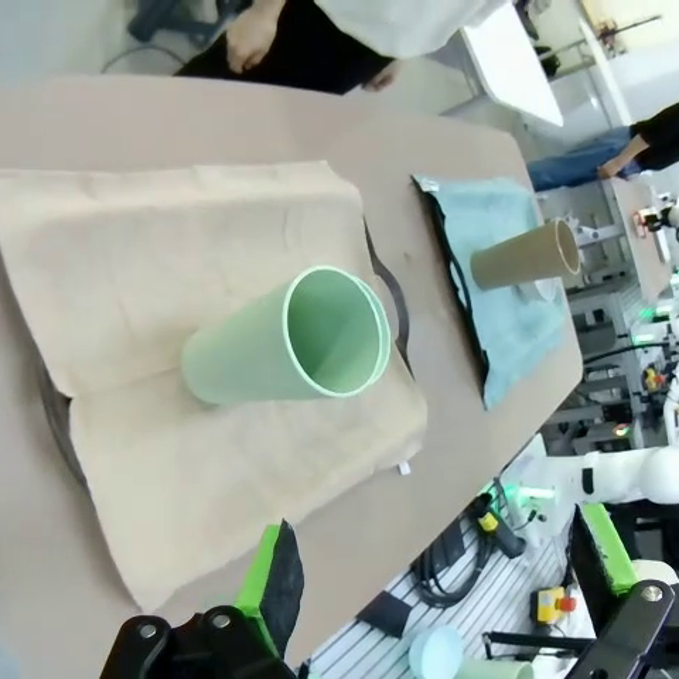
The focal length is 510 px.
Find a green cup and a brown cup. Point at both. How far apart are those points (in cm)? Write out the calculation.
Green cup: pixel (306, 340), depth ≈ 38.4 cm
Brown cup: pixel (541, 253), depth ≈ 72.7 cm
Offset across the image ≈ 30.5 cm
Depth offset = 72.7 - 38.4 = 34.3 cm
Total distance = √(offset across the image² + depth offset²) = √(30.5² + 34.3²) = 45.9 cm
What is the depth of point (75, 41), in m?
1.067
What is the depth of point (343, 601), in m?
0.497
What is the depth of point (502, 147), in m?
1.035
